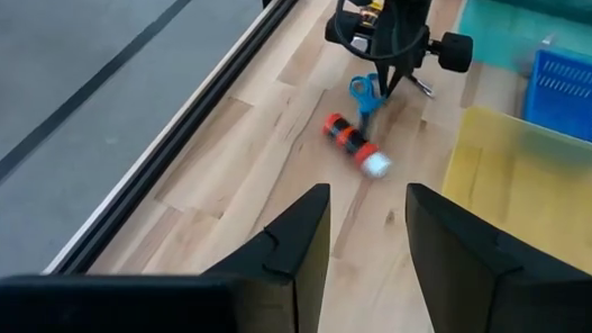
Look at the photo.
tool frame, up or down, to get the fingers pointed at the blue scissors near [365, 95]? down
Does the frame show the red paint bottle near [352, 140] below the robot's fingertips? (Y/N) N
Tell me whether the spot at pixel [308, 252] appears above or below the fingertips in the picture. below
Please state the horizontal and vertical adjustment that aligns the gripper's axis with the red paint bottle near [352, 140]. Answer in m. right: 0.008 / down: 0.107
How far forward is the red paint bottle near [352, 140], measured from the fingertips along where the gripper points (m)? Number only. 0.328
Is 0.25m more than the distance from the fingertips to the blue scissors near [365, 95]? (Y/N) N
